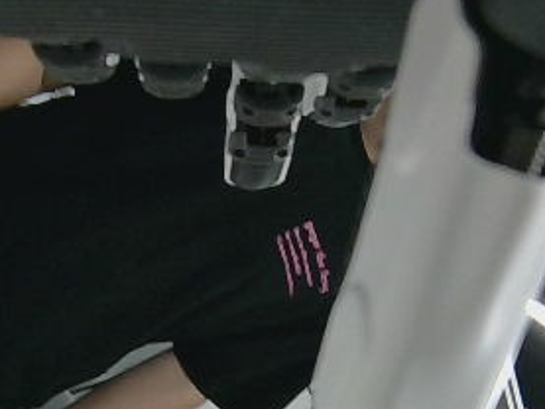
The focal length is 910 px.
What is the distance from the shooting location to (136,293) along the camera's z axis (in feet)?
3.456

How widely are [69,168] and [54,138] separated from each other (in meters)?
0.043

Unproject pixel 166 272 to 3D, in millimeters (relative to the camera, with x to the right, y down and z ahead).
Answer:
(-125, 80, 1063)

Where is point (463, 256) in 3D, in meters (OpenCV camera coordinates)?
(0.018, 0.005, 0.090)

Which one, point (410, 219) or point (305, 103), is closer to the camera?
point (410, 219)

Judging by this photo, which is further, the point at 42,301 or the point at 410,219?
the point at 42,301

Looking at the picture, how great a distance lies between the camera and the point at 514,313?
9.3 cm

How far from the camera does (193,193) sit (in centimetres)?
106.5

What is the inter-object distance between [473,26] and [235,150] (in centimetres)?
13.2

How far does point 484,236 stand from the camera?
0.089m

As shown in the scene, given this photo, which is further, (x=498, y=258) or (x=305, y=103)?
(x=305, y=103)

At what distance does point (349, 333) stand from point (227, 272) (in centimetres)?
99.2

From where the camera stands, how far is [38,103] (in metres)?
1.075

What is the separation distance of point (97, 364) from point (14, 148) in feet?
0.911

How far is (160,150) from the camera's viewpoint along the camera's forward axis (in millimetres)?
1065

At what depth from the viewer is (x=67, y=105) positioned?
3.536 ft

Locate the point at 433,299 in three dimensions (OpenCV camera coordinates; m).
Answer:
(0.016, 0.009, 0.091)

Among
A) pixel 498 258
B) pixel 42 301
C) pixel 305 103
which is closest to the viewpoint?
pixel 498 258

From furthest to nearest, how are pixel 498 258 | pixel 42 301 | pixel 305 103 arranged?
1. pixel 42 301
2. pixel 305 103
3. pixel 498 258

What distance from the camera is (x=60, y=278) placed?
1021mm

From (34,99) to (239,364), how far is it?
1.358 feet

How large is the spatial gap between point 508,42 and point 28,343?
3.291ft

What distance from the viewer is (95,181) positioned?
3.414ft
